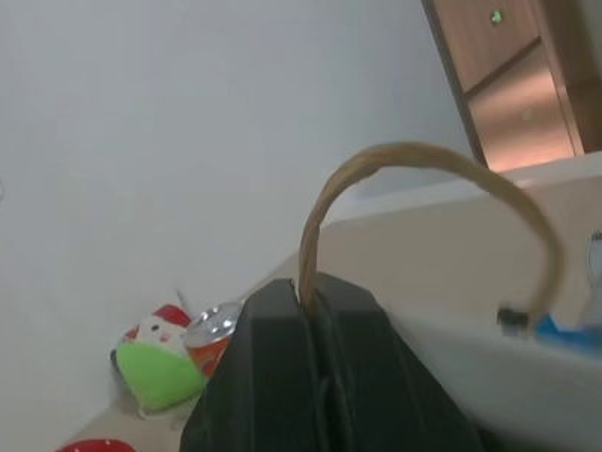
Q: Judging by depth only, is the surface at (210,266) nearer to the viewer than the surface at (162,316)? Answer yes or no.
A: no
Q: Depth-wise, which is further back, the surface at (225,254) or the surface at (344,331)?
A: surface at (225,254)
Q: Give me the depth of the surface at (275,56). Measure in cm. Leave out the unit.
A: 88.9
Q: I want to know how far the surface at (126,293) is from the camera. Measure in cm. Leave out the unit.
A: 65.0
